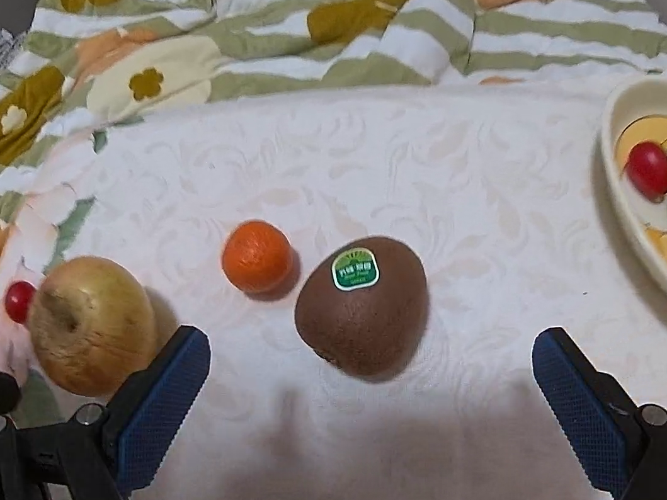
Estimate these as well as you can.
<question>Is the white bowl at (642,98) closest to the right or left edge of the photo?</question>
<answer>right</answer>
<question>Stitching this image onto the right end of a panorama, would the white bowl at (642,98) sit nearer the stitch line than the far edge?</question>
<answer>no</answer>
